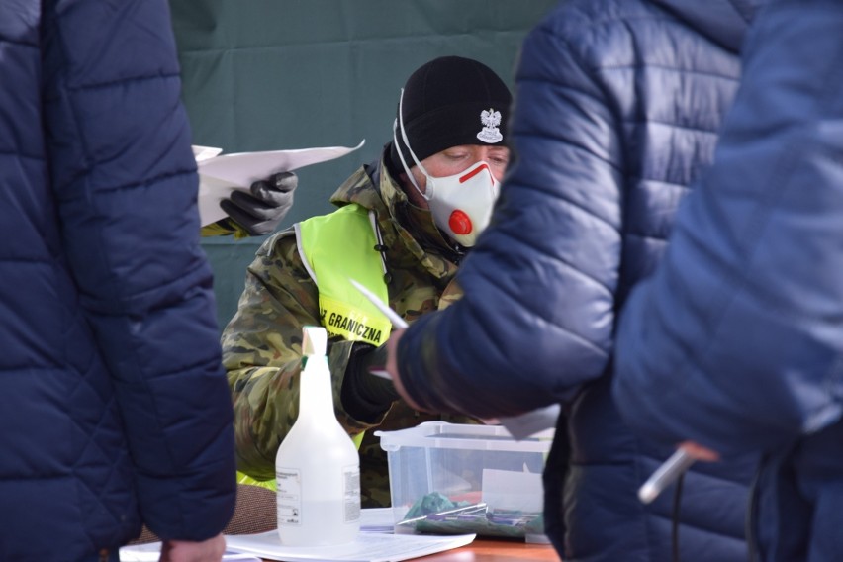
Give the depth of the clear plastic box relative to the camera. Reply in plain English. Relative to the camera, the clear plastic box sits at a depth of 242 cm.
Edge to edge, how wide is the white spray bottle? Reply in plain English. In reality, the white spray bottle is 10 cm wide.
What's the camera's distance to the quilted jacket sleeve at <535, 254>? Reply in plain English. Along the camera's viewing axis, the quilted jacket sleeve at <535, 254> is 179 cm out.
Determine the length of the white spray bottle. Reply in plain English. Based on the photo, the length of the white spray bottle is estimated at 27 cm.
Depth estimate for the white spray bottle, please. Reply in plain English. Relative to the camera, the white spray bottle sits at a depth of 228 cm.
